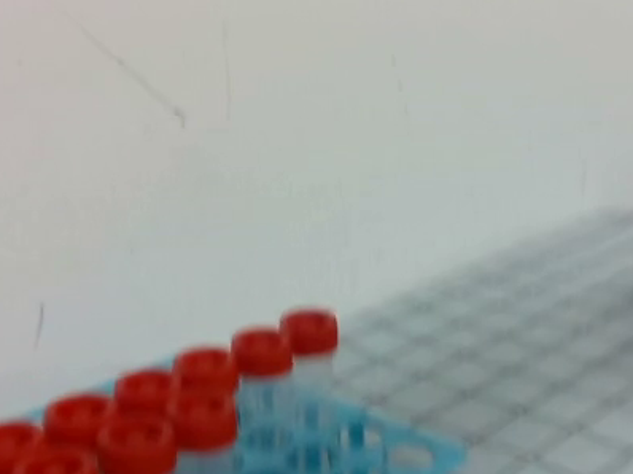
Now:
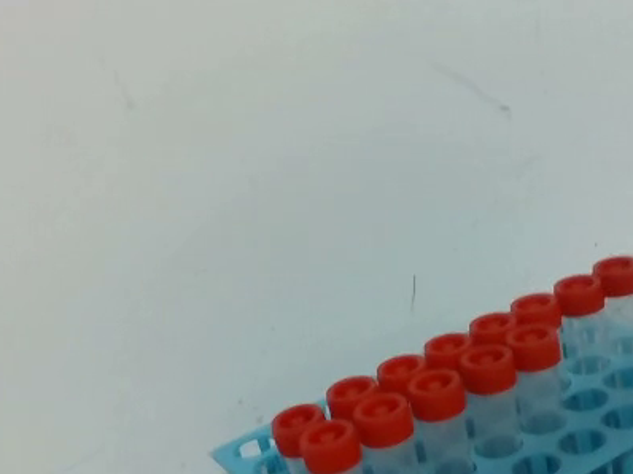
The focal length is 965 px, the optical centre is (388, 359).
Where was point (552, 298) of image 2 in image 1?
[229, 356]
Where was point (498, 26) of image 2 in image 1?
[179, 12]
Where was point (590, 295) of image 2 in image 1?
[278, 357]
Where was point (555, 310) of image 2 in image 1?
[233, 372]
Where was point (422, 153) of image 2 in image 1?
[69, 151]
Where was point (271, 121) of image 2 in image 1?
out of view
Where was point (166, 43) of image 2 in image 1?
out of view
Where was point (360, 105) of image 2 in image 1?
out of view
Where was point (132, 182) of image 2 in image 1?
out of view
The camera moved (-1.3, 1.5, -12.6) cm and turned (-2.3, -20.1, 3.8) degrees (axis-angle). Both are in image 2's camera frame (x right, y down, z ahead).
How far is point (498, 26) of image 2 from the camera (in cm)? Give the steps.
Same point in image 1: (179, 12)
Lens distortion: small
Without the rotation = (179, 12) rotated by (2.3, 20.1, -3.8) degrees = (497, -23)
Shift in y = -23 - 26 = -49 px
Pixels from centre = -23 - 359 = -382 px
Depth = (focal length * move down - pixels from centre * move ahead) / shift = (965 * 1.5 - (-382) * (-12.6)) / (-49) = (1447.5 - 4813.2) / (-49) = -3365.7 / (-49) = 68.7 cm
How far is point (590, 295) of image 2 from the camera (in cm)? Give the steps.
Same point in image 1: (278, 357)
Lens distortion: small
Without the rotation = (278, 357) rotated by (2.3, 20.1, -3.8) degrees = (620, 313)
Shift in x = 620 - 590 = 30 px
Pixels from centre = 620 - 388 = 232 px
Depth = (focal length * move right - pixels from centre * move ahead) / shift = (965 * (-1.3) - 232 * (-12.6)) / 30 = (-1254.5 - (-2923.2)) / 30 = 1668.7 / 30 = 55.6 cm
